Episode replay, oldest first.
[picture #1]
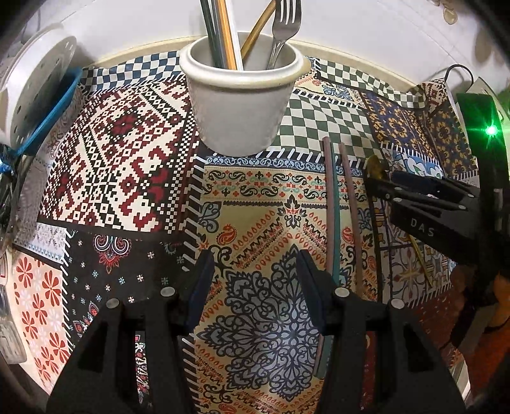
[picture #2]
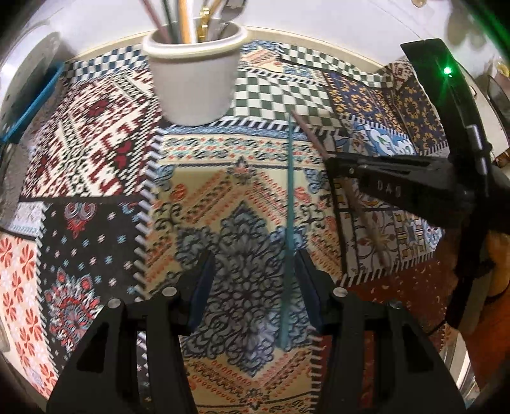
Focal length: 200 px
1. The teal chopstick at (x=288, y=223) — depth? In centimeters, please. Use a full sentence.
From where the picture was taken, the teal chopstick at (x=288, y=223) is about 16.3cm away.
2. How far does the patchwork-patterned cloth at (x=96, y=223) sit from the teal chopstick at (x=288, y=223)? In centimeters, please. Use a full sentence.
The Euclidean distance from the teal chopstick at (x=288, y=223) to the patchwork-patterned cloth at (x=96, y=223) measures 17.3cm.
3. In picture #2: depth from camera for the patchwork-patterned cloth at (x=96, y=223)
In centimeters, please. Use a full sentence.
The depth at the patchwork-patterned cloth at (x=96, y=223) is 13.1cm.
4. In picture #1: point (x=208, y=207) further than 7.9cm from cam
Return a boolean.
True
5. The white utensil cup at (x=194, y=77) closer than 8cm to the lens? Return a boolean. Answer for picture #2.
False
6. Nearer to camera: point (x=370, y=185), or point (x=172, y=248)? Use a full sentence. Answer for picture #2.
Checking point (x=370, y=185) against point (x=172, y=248), the one with less depth is point (x=370, y=185).
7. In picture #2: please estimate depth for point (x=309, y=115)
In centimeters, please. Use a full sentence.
The camera sees point (x=309, y=115) at a depth of 21.4cm.
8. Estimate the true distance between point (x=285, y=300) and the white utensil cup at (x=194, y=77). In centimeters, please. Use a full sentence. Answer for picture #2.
Point (x=285, y=300) and the white utensil cup at (x=194, y=77) are 19.0cm apart.
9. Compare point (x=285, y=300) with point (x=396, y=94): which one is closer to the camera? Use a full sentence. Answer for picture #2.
Point (x=285, y=300) and point (x=396, y=94) differ in depth, and the closer of them is point (x=285, y=300).
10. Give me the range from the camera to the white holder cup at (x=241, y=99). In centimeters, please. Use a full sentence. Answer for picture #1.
Looking through the camera, the white holder cup at (x=241, y=99) is about 11.0cm away.
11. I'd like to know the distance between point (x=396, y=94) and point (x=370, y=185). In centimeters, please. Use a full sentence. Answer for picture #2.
From point (x=396, y=94) to point (x=370, y=185) it is 32.2cm.
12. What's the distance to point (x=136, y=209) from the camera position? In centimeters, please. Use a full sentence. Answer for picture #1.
As far as I can tell, point (x=136, y=209) is 15.2cm from the camera.
